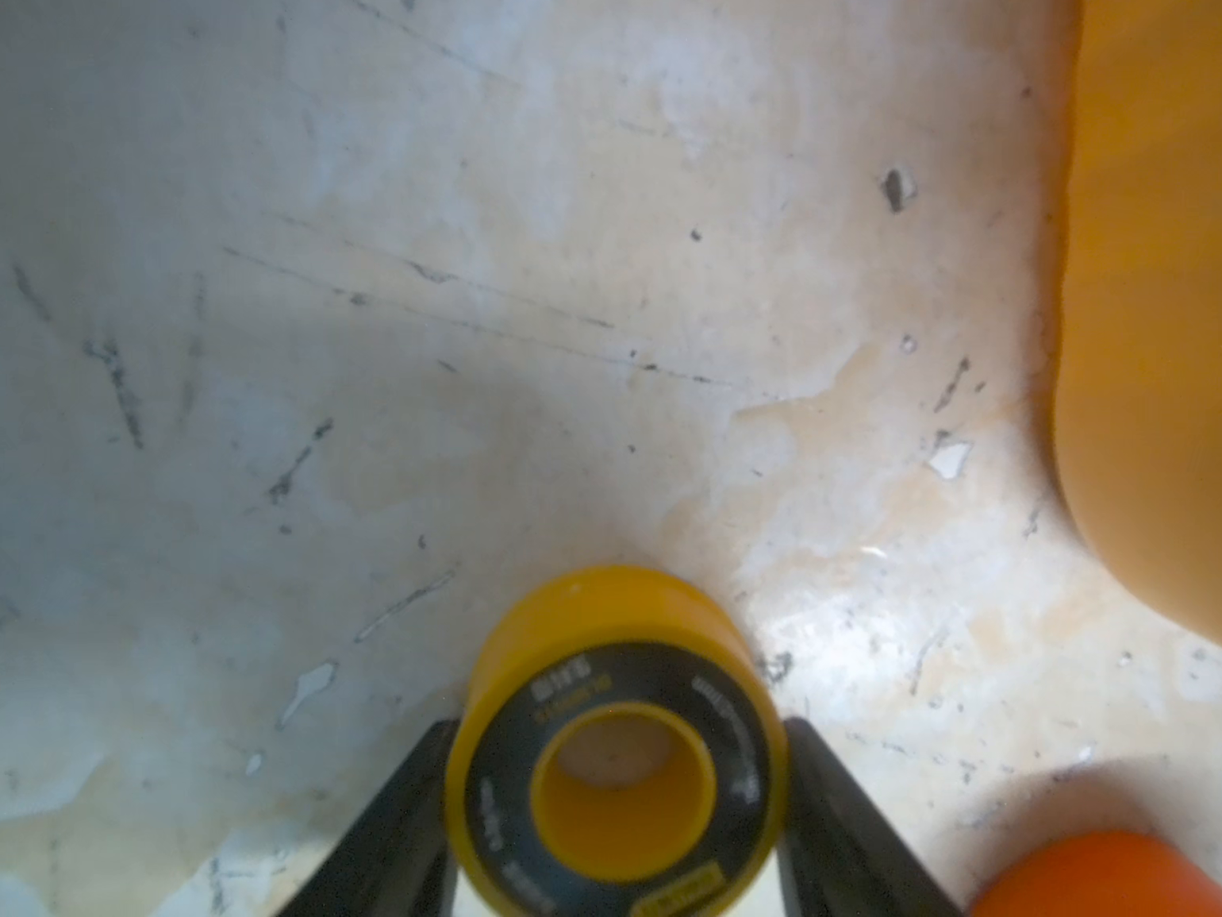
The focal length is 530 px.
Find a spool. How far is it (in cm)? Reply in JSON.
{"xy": [618, 749], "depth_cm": 9.7}
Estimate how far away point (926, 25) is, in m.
0.088
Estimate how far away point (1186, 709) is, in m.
0.112
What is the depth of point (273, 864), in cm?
9.7
